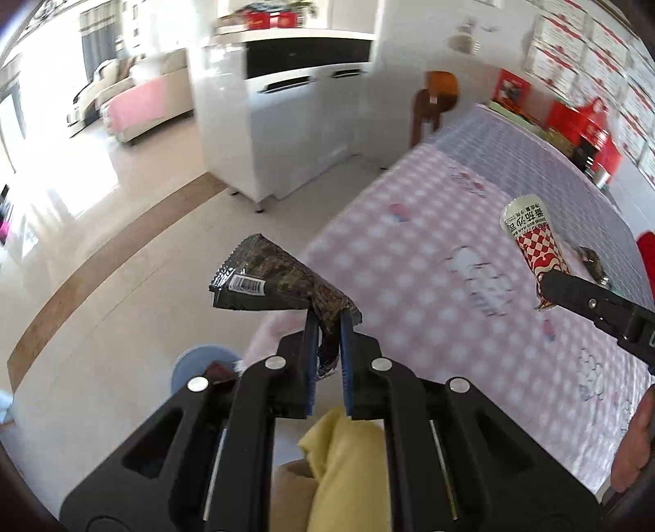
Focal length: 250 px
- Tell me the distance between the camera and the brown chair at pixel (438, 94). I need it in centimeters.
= 63.1
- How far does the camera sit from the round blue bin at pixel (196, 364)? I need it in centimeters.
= 59.8
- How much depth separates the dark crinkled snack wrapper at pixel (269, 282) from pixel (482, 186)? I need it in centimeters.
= 19.0
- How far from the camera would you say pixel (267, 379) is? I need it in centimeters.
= 6.7
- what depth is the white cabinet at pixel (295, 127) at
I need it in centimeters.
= 105.9
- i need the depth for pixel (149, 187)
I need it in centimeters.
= 134.0
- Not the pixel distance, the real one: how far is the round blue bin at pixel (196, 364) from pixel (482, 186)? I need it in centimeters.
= 78.6
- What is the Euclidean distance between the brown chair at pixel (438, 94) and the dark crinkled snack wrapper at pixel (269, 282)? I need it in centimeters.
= 81.3
